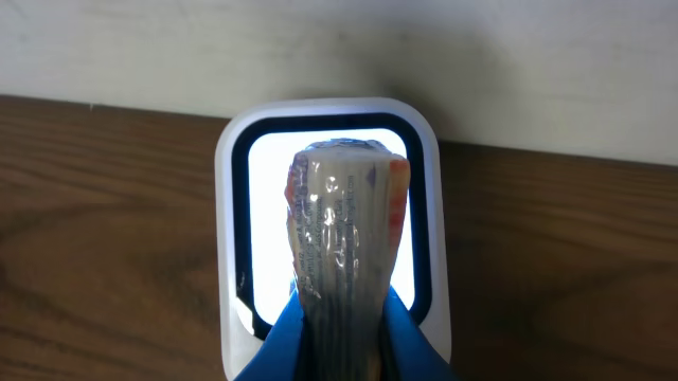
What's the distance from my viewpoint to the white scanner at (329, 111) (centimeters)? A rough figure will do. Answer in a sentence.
The white scanner at (329, 111) sits 13 cm from the camera.

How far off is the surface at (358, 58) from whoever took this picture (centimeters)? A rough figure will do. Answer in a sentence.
The distance from the camera to the surface at (358, 58) is 18 cm.

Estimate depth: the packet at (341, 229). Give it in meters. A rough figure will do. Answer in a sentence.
The z-distance from the camera to the packet at (341, 229) is 0.07 m.

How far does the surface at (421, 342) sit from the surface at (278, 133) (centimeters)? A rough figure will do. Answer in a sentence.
The surface at (278, 133) and the surface at (421, 342) are 10 cm apart.

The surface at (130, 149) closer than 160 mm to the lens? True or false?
false

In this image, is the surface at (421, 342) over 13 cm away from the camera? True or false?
false

